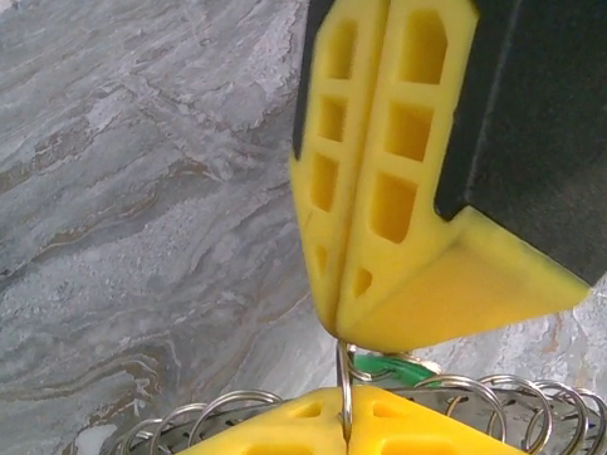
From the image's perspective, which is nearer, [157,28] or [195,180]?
[195,180]

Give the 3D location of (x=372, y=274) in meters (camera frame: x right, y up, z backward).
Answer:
(0.011, -0.007, -0.078)

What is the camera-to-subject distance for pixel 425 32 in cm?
7.1

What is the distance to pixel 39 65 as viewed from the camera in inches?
20.14

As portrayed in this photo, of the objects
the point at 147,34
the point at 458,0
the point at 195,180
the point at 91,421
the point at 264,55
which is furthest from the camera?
the point at 147,34

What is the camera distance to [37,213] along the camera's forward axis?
378 millimetres

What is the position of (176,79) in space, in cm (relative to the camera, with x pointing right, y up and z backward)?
(-11.6, 13.5, -46.0)

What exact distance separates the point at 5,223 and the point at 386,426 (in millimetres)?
383

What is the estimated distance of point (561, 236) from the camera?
0.070 metres

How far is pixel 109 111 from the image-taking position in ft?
1.459

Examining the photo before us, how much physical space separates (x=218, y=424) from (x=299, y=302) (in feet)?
0.264

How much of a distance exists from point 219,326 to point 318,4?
0.754 ft

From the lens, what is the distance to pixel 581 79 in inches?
2.40

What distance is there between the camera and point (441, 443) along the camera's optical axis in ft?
0.226

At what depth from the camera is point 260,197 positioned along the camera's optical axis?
35.4cm

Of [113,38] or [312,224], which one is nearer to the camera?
[312,224]

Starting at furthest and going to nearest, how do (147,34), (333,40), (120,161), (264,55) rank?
(147,34) → (264,55) → (120,161) → (333,40)

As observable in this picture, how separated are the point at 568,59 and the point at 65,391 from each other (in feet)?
0.989

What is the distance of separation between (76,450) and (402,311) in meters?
0.250

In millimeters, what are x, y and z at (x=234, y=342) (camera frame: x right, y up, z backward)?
(-39, -66, -287)

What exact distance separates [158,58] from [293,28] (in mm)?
134

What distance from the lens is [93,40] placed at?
20.81 inches

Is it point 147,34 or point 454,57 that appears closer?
point 454,57
